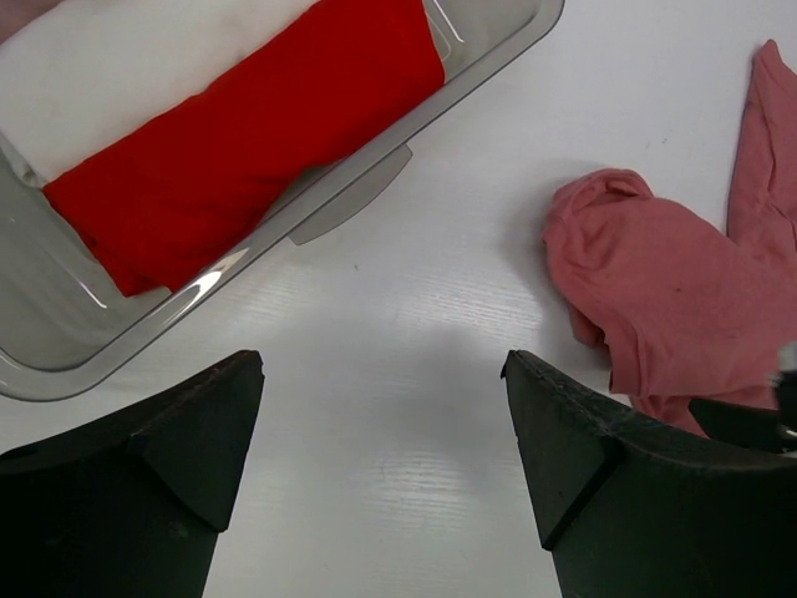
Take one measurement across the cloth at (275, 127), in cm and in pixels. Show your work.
True size ≈ 26.5 cm
Edge pixels: (92, 251), (427, 25)
Size in the image = √((427 - 92)² + (251 - 25)²) = 404 px
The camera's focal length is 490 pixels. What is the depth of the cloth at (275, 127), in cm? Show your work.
Distance from the camera = focal length × true size / size in the image = 490 × 26.5 / 404 = 32.1 cm
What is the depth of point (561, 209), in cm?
38.0
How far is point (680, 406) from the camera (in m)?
0.398
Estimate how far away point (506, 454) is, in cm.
39.8
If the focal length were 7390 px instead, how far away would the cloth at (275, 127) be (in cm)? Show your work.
Distance from the camera = focal length × true size / size in the image = 7390 × 26.5 / 404 = 484.7 cm
